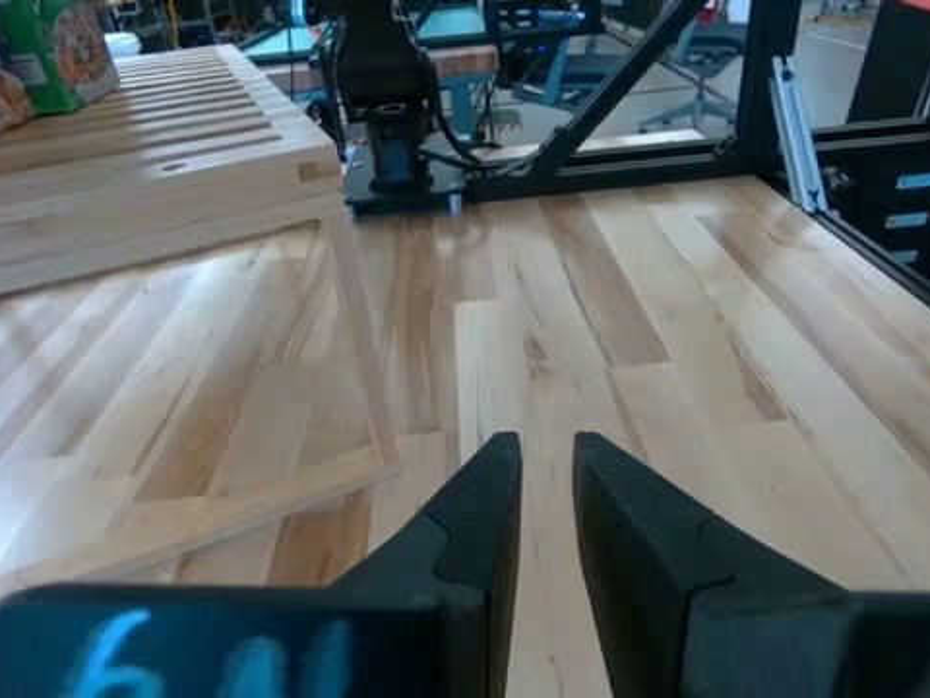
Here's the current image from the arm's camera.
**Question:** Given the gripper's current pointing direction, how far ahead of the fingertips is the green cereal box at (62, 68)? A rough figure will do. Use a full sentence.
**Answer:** Measured along the approach axis, the fingertips are short of the green cereal box at (62, 68) by 24 cm.

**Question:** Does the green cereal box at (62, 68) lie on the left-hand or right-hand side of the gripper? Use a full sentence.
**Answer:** Relative to my fingers, the green cereal box at (62, 68) is on my left.

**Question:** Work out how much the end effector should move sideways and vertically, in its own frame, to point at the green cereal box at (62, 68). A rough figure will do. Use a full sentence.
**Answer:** To center the green cereal box at (62, 68) on the tool axis, the gripper moves 23 cm left and 8 cm up.

